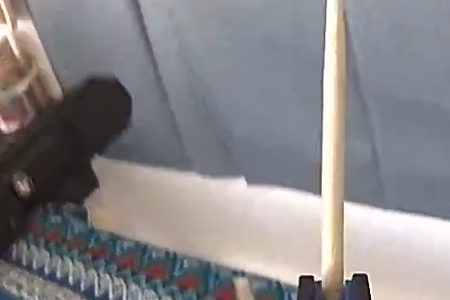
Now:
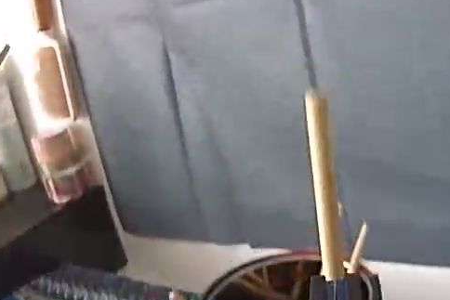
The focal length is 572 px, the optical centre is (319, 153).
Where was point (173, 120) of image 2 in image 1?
[135, 24]
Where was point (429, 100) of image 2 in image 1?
out of view
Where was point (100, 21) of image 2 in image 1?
out of view
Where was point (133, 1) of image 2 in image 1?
out of view
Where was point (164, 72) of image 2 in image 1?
out of view
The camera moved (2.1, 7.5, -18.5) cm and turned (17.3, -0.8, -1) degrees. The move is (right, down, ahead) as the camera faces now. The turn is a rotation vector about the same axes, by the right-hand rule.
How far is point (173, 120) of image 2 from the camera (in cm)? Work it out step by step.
Same point in image 1: (135, 24)
Lens distortion: too large to triangulate
Depth ≈ 68.9 cm
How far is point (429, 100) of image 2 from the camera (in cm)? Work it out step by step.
Same point in image 1: out of view, so can't triangulate
Depth ≈ 52.6 cm
